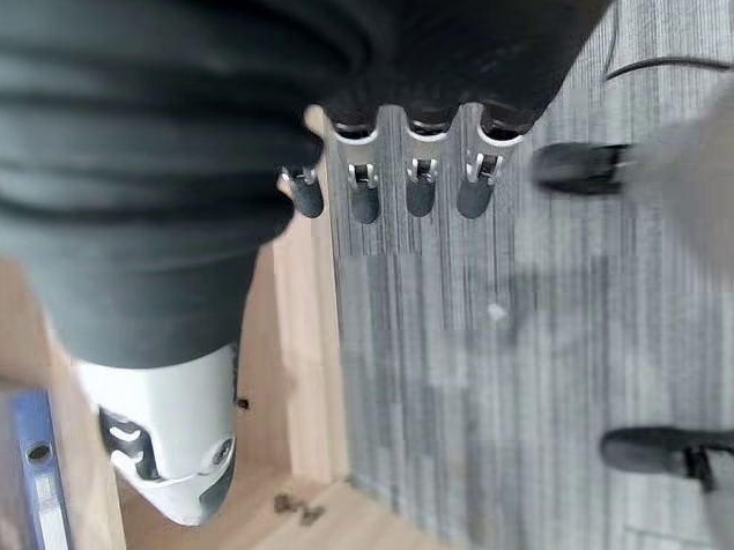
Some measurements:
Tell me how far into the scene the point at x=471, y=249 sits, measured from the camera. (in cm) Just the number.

65.0

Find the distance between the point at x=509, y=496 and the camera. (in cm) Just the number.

62.6

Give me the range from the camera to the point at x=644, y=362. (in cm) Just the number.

53.0

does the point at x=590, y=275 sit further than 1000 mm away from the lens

no

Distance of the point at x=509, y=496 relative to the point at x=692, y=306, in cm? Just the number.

40.8

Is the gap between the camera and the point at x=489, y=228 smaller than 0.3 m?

no

